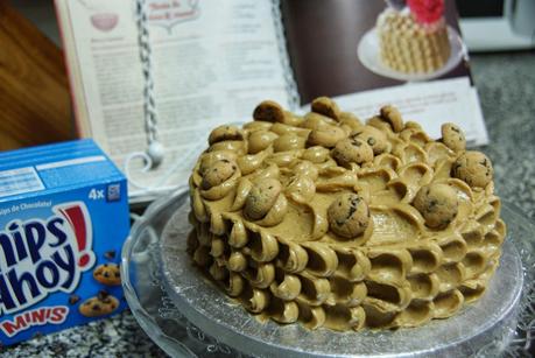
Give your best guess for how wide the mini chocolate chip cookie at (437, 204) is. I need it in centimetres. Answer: 2.8 cm.
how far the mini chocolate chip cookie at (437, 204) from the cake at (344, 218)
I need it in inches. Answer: 2.4 in.
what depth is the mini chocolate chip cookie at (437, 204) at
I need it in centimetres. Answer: 64.0 cm.
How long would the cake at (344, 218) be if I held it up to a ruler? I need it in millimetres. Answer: 202 mm.
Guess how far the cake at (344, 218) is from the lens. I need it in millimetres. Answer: 630 mm.
